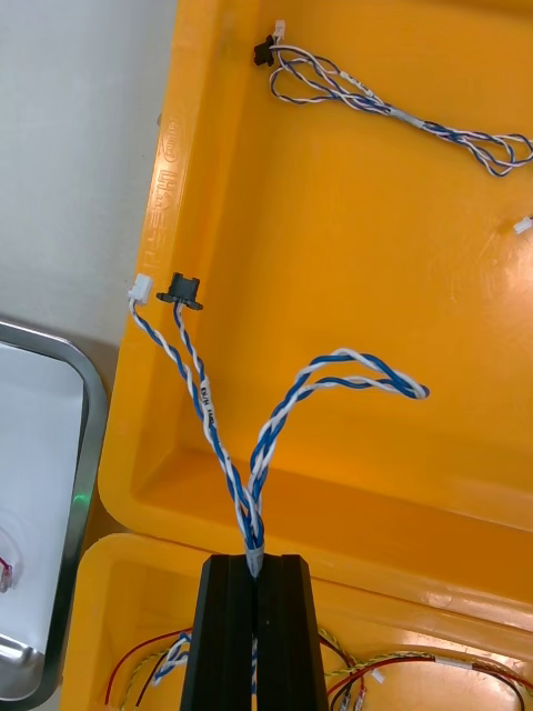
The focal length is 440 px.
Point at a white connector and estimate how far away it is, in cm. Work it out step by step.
Location: (141, 290)
Endpoints: (136, 300), (147, 275)
Apparent size = √((147 − 136)² + (300 − 275)²) = 27 px
True size ≈ 1.2 cm
Depth = focal length × true size ÷ apparent size = 440 × 1.2 ÷ 27 = 19.6 cm
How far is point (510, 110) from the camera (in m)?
0.224
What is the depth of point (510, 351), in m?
0.245
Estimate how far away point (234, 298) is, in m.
0.254
